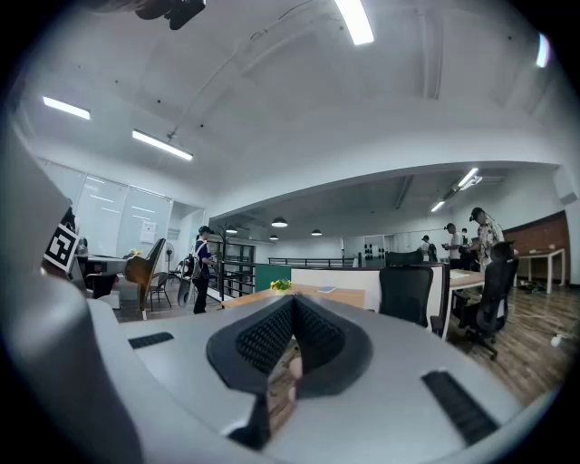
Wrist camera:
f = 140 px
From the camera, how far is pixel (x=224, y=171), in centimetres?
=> 349
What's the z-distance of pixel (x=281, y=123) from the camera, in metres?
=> 2.40
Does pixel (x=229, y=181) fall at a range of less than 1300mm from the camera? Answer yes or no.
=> No
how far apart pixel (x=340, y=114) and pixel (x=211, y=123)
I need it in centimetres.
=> 255
